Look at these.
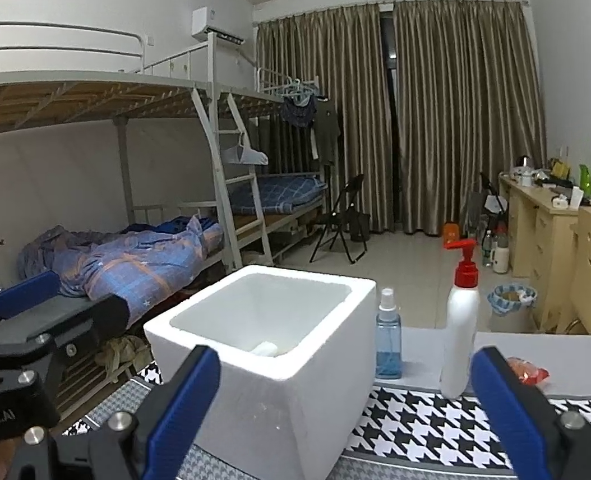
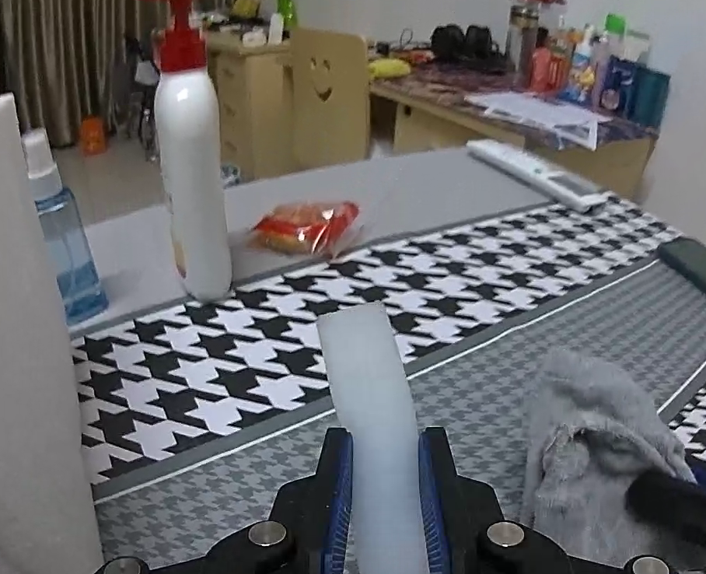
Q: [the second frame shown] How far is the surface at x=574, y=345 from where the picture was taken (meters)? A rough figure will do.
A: It's roughly 0.3 meters from the lens.
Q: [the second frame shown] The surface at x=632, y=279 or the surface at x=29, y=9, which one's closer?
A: The nearer one is the surface at x=632, y=279.
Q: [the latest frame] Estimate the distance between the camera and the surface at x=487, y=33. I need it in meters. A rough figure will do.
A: About 1.2 meters from the camera.
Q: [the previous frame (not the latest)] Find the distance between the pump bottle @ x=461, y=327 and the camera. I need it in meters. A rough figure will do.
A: The pump bottle @ x=461, y=327 sits about 0.3 meters away.
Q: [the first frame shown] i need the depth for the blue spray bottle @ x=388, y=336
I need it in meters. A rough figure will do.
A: About 0.4 meters.
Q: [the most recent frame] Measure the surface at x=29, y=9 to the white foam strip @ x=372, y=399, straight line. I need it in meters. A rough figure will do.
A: About 3.7 meters apart.
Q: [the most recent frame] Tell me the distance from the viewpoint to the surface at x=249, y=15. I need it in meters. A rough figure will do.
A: Somewhere near 2.5 meters.
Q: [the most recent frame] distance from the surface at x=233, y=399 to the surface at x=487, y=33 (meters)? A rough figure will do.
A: It comes to 1.4 meters.
